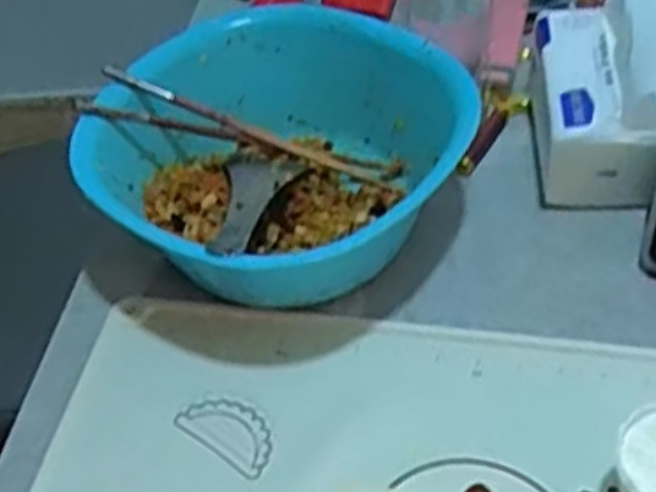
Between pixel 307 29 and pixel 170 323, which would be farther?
pixel 307 29

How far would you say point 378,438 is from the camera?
23.53 inches

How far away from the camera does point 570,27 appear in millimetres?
732

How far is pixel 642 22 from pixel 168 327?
14.70 inches

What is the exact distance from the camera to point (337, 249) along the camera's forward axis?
0.593 m

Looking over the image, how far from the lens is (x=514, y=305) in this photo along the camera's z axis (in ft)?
2.193

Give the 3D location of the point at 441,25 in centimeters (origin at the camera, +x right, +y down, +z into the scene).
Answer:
(8.4, -16.4, 74.4)

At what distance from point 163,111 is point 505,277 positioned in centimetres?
27.0

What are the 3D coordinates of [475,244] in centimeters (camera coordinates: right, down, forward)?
(10.4, -0.1, 70.5)

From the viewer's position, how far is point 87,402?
2.053 ft

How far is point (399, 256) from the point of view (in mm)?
696

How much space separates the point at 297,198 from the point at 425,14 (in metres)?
0.172

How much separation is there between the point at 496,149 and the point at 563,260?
0.121m

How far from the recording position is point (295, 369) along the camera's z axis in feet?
2.084

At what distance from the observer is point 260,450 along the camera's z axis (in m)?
0.594

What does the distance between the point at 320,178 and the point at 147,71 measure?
15.3 cm

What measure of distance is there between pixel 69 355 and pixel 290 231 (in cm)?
16.9

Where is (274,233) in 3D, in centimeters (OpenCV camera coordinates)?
(-3.6, -0.8, 67.0)

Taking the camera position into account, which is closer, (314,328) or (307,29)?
(314,328)

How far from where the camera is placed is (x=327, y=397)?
0.616 m
